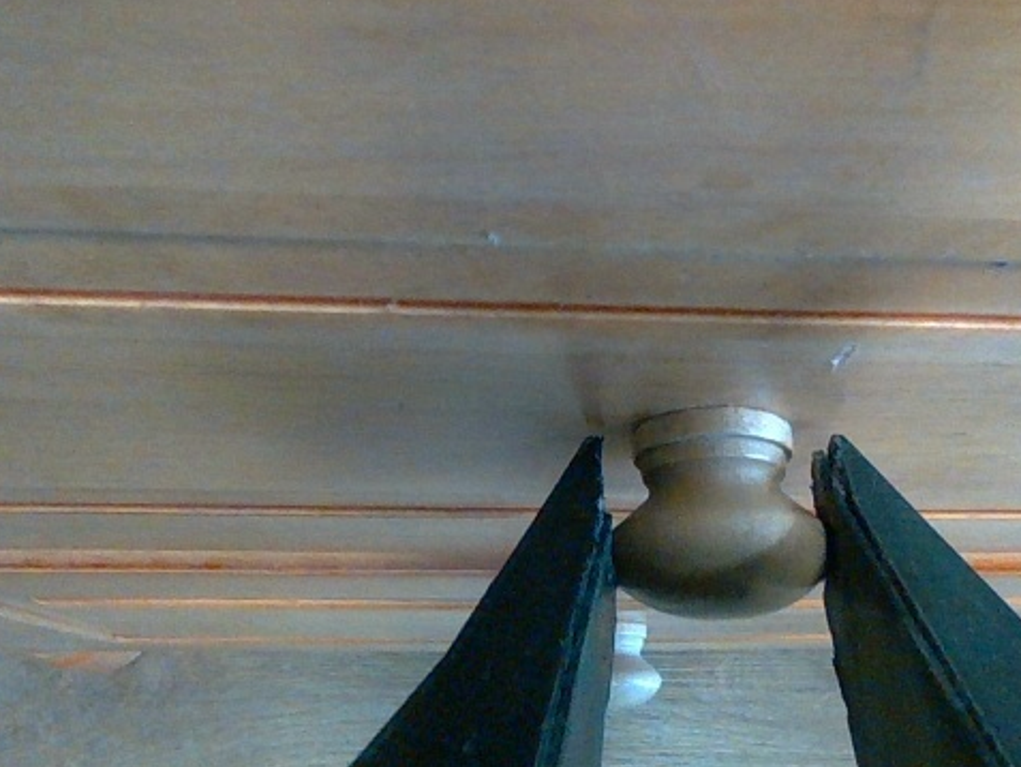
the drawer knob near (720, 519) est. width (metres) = 0.019
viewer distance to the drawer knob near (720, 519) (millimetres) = 84
